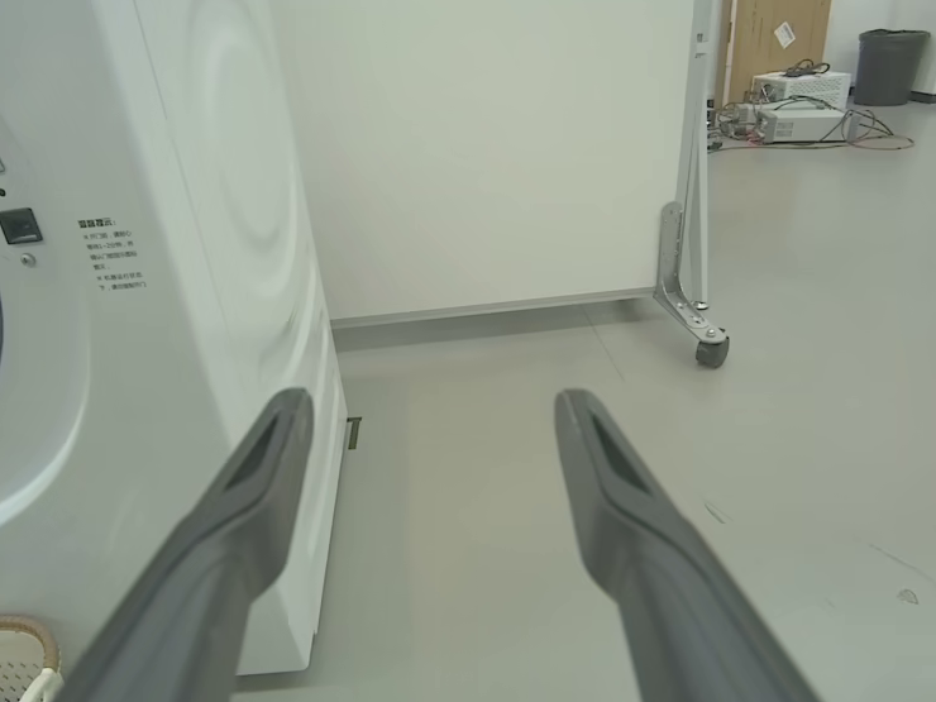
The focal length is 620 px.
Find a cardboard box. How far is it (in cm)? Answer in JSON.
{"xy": [783, 12], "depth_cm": 258.7}
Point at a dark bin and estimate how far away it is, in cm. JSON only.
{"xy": [892, 65], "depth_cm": 243.4}
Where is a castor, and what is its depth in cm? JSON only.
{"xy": [710, 348], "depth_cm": 98.0}
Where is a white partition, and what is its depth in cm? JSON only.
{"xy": [485, 86], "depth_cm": 91.1}
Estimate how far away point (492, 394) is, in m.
1.002
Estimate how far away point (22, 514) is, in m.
0.467
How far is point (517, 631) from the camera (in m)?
0.626
